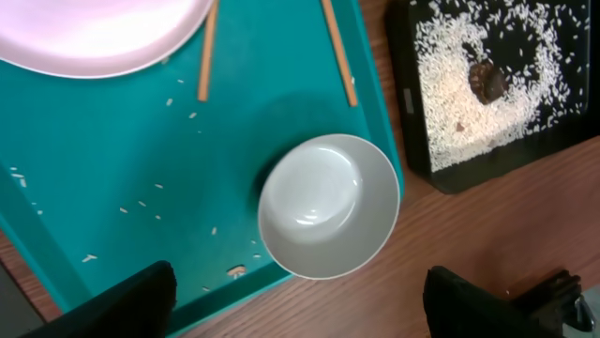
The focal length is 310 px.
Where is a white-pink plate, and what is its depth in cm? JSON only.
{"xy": [94, 34], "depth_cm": 20.7}
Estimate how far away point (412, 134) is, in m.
0.285
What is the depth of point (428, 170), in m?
0.272
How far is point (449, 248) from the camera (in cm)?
35.2
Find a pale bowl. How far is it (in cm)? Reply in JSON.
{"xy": [327, 207], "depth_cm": 28.9}
